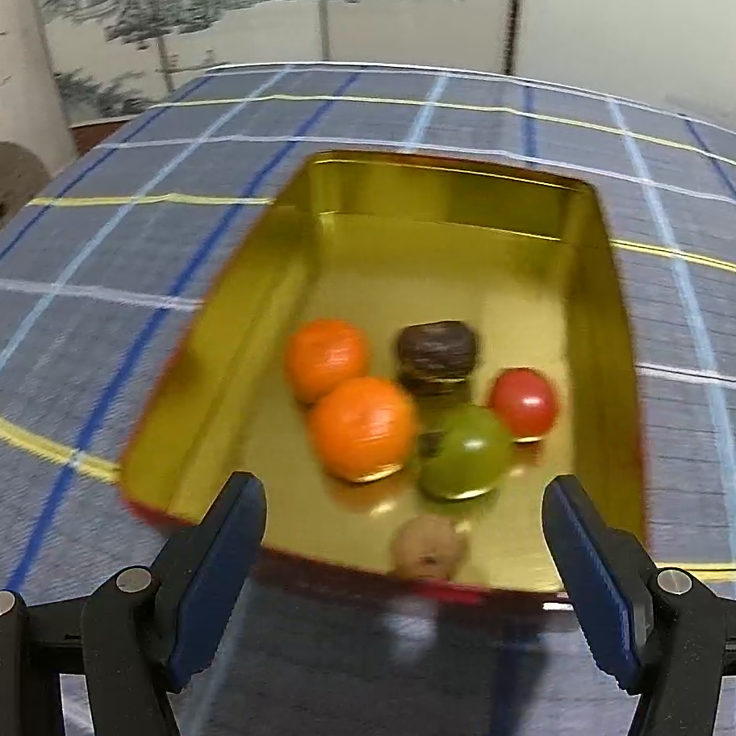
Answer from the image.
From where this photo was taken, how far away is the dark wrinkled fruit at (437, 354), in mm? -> About 207 millimeters.
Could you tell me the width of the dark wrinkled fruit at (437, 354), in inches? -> roughly 1.4 inches
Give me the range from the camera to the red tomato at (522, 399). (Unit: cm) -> 19.3 centimeters or so.
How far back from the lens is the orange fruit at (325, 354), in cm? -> It's 20.4 centimeters away.
